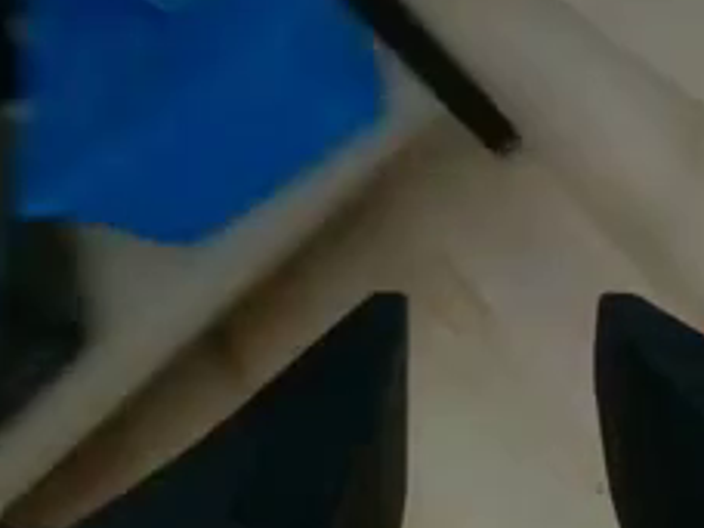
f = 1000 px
[request] Which has the larger distance to the camera, the surface at <406, 50> or the surface at <81, 483>?
[reply] surface at <81, 483>
[request] Which has the larger distance to the camera, the surface at <297, 285> or the surface at <390, 134>?
[reply] surface at <297, 285>
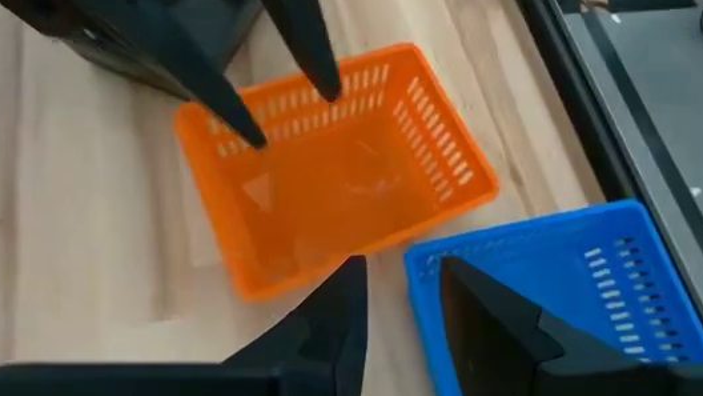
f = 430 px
[request] Which has the larger distance to the camera, the surface at <116, 342> or the surface at <589, 103>?
[reply] surface at <589, 103>
[request] Which has the larger distance to the camera, the surface at <667, 20> or the surface at <228, 119>?
[reply] surface at <667, 20>
